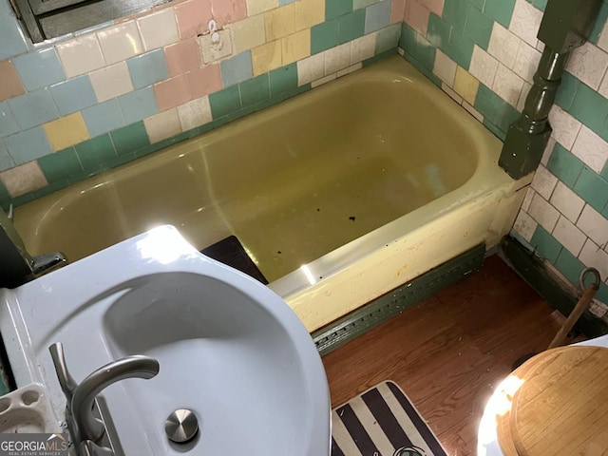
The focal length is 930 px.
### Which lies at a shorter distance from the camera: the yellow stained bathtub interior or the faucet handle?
the faucet handle

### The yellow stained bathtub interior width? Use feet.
2 ft

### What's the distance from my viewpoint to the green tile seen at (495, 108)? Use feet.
8 ft

